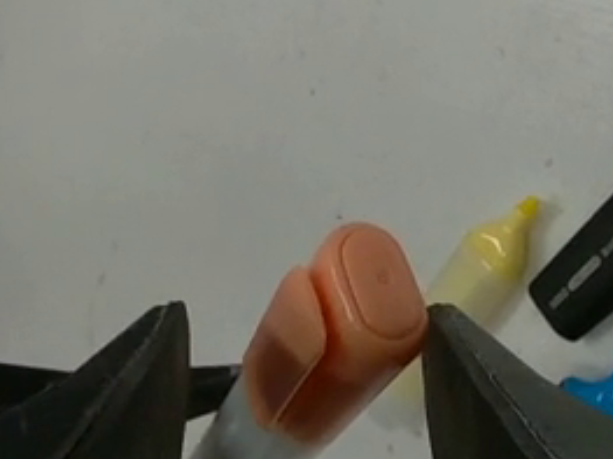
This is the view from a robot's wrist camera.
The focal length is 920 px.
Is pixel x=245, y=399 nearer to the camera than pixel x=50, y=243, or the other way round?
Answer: Pixel x=245, y=399 is closer to the camera.
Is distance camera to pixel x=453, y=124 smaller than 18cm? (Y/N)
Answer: N
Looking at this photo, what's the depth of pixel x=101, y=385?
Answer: Somewhere near 10.6cm.
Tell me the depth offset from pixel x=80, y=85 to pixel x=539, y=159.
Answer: I'd say -22.4cm.
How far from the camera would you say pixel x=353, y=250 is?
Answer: The camera is 13.8cm from pixel x=353, y=250.
